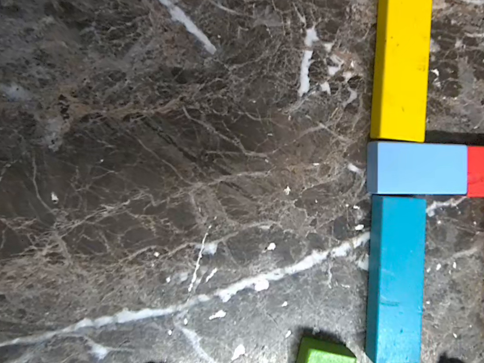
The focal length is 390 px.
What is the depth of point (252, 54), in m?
0.22
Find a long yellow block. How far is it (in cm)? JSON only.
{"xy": [399, 106], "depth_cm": 22.8}
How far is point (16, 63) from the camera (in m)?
0.19
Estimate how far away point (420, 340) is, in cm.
22.7
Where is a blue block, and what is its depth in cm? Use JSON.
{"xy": [395, 290], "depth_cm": 22.4}
